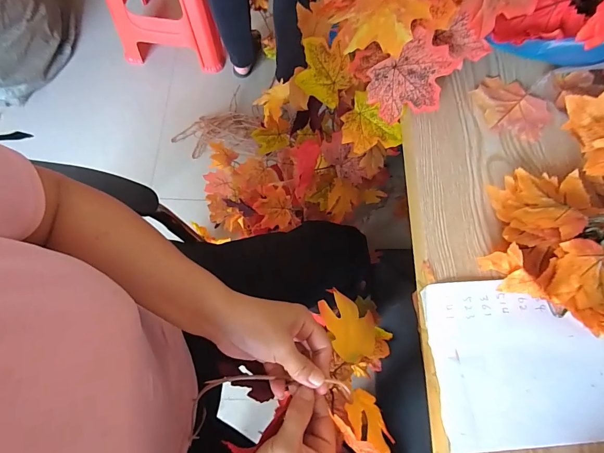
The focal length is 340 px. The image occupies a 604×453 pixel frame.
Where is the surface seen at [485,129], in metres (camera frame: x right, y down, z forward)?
(0.212, -0.112, 0.397)

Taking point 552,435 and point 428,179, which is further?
point 428,179

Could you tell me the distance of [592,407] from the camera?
29.8cm

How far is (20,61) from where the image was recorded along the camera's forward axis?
1190 mm

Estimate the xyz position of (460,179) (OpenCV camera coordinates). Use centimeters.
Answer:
(17.3, -5.2, 37.5)

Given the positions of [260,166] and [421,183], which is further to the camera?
[260,166]

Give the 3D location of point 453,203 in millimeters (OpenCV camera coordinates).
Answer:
(159, -24, 362)

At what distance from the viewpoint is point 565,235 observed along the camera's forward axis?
12.32 inches

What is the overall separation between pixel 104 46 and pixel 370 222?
1.30 meters

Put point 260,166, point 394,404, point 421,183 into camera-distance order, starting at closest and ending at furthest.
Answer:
point 421,183, point 260,166, point 394,404

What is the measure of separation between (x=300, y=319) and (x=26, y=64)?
1465mm

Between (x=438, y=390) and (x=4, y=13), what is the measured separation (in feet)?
5.28

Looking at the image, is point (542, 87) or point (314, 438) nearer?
point (314, 438)

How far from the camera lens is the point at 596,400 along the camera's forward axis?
30.0cm

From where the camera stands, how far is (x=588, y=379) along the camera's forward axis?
12.06 inches

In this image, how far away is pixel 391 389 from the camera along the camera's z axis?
0.93 m

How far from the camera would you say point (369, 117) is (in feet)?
1.48

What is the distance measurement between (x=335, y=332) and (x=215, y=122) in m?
1.08

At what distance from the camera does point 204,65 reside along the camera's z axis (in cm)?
135.7

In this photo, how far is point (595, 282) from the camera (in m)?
0.31

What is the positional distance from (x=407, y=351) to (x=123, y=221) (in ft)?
2.81

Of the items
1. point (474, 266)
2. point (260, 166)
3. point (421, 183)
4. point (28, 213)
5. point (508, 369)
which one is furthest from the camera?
point (260, 166)

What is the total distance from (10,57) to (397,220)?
4.679 ft
